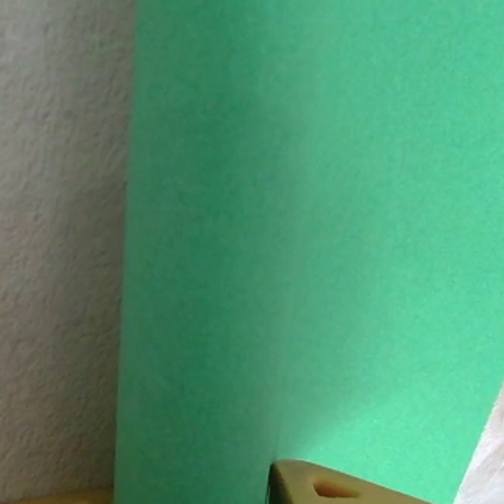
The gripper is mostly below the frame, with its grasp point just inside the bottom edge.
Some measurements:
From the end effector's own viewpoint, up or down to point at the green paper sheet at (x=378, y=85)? Shift up.
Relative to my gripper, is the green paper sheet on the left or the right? Easy: right.
